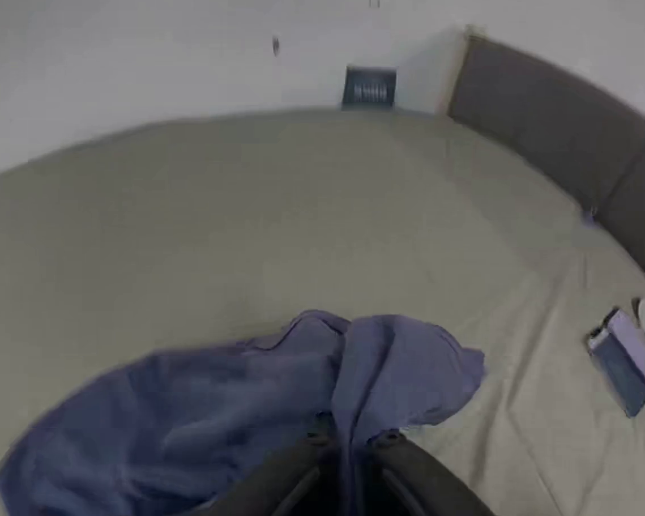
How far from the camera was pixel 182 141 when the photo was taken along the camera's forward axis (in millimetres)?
610

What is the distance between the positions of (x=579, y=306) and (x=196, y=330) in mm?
511

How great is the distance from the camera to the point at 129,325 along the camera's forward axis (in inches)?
11.57

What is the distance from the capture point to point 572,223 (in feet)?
1.647

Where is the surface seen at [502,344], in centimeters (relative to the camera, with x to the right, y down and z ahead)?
(20.6, 9.7, 32.2)

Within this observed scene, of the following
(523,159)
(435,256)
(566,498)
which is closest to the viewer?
(566,498)

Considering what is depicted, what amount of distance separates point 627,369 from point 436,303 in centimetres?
32.3

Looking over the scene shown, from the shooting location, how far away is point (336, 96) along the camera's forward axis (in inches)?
36.04

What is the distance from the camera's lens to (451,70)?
866 millimetres

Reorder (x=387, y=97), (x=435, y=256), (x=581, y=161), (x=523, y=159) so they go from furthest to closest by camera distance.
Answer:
(x=387, y=97), (x=523, y=159), (x=581, y=161), (x=435, y=256)

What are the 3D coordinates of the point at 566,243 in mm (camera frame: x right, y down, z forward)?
(431, -35, 463)

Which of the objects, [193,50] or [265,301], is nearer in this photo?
[265,301]

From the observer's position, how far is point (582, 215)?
1.702 feet

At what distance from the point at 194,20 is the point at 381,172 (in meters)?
0.620

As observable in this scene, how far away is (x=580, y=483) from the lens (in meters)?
0.202

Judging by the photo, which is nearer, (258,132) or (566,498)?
(566,498)

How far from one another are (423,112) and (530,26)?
25.16 inches

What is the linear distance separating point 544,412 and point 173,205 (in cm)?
55.4

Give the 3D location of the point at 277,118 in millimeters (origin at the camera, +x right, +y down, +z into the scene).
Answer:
(-116, -346, 748)

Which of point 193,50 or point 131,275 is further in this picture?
point 193,50

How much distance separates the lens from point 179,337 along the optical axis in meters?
0.293

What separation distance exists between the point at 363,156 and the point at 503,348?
1.451ft

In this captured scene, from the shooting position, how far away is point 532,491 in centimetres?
20.3
